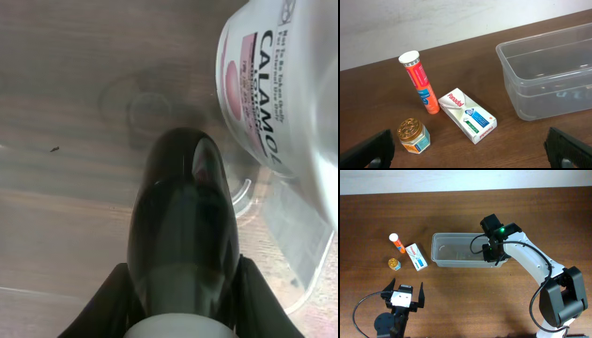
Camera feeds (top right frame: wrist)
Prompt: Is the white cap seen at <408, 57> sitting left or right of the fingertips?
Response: Relative to the end effector, the white cap seen at <408, 57> falls on the left.

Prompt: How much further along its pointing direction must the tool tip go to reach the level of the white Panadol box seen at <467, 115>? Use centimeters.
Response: The white Panadol box seen at <467, 115> lies ahead of the gripper tips, along the gripper axis, by 15.4 centimeters.

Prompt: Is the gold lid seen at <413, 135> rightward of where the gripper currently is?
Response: No

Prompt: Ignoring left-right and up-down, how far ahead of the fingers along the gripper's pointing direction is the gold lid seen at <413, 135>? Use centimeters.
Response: The axial distance from the jaws to the gold lid seen at <413, 135> is 10.9 centimeters.

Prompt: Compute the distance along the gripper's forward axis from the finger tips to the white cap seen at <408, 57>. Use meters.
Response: Projected onto the approach axis, the distance from the fingertips to the white cap seen at <408, 57> comes to 0.178 meters.

